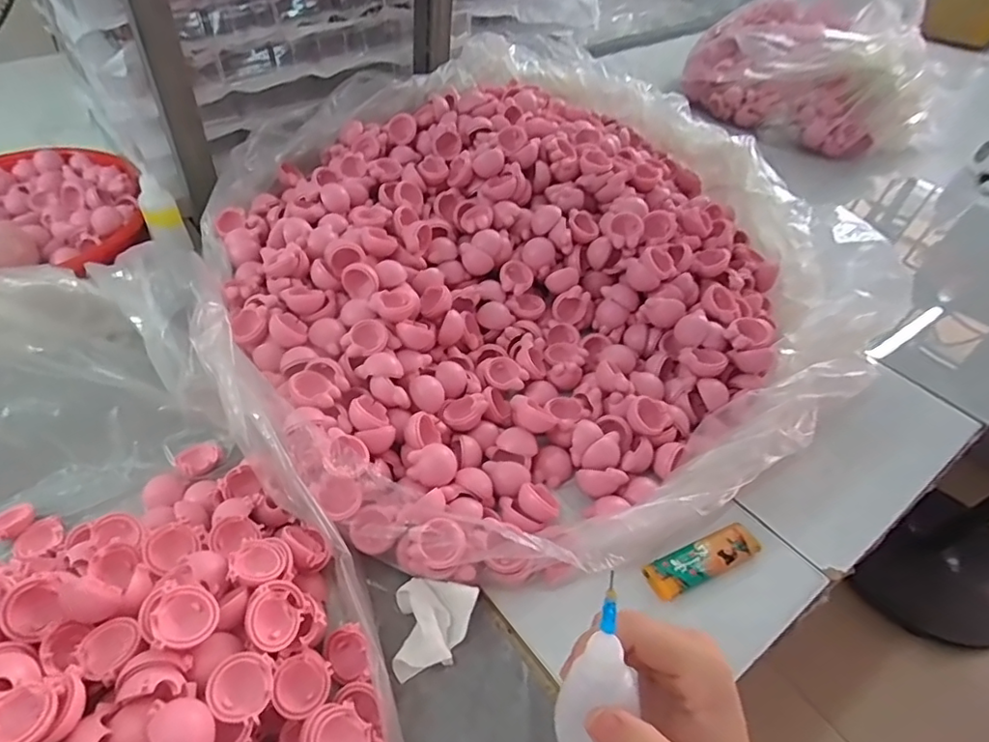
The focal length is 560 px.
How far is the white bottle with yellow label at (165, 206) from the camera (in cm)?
53.6
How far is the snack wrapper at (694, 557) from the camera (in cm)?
35.8
